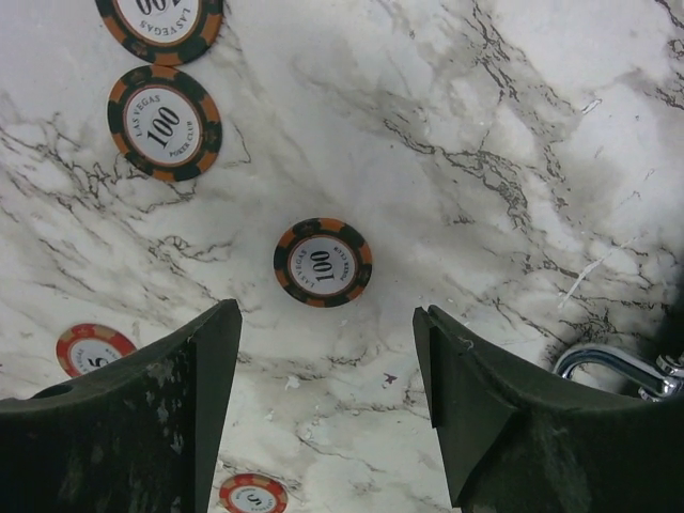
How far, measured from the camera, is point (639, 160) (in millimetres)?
148

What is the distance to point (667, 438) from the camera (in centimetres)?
3.9

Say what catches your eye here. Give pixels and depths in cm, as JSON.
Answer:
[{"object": "silver latch", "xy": [613, 364], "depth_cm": 16.6}]

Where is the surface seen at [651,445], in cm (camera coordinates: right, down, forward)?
(3.0, 1.8, 4.1)

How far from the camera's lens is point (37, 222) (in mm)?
169

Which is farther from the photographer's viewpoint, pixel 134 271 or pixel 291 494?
pixel 291 494

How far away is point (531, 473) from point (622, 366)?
0.428 ft

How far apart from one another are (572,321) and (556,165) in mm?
71

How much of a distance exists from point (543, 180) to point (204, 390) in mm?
134

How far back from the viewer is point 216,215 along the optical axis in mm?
164

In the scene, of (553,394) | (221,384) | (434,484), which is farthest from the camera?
(434,484)

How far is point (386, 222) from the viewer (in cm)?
16.3

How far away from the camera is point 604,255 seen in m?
0.165

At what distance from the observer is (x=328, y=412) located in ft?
0.693

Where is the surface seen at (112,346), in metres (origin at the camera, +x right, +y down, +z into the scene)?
(-0.110, 0.041, 0.196)

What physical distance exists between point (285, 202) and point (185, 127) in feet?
0.145

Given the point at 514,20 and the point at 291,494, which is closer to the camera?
the point at 514,20

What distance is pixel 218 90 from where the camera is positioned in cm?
14.3
